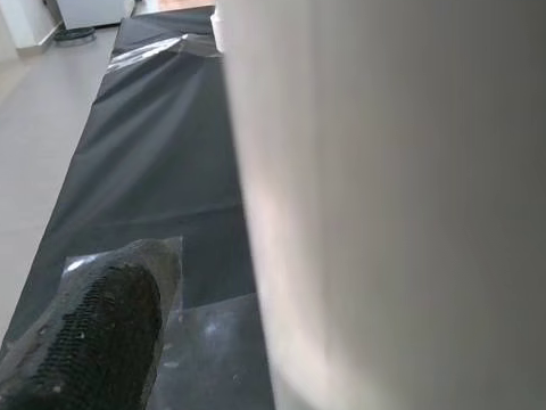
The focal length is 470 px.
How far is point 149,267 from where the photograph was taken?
8.5 centimetres

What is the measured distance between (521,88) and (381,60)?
15 mm

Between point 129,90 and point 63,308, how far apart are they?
0.443 metres

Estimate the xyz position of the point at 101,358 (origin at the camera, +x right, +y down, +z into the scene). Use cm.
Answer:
(-2.4, 2.2, 6.7)

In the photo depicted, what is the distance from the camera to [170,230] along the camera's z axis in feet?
0.920

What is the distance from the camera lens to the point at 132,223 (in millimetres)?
291

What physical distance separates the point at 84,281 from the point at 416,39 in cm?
6.2

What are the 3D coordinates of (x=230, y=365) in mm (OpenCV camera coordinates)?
(-17, 65, 189)

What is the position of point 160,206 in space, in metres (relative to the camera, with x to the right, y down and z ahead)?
(-0.072, 0.001, 0.302)

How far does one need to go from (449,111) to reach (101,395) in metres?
0.059

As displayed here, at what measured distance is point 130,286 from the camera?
7.9 cm

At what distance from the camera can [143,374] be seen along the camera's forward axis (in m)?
0.077

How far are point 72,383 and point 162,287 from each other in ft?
0.090

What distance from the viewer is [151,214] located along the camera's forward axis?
296 millimetres

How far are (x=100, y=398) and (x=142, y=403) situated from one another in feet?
0.045

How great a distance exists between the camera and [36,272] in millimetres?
263

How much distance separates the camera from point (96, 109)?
1.471ft

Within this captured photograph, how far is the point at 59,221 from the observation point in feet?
0.990
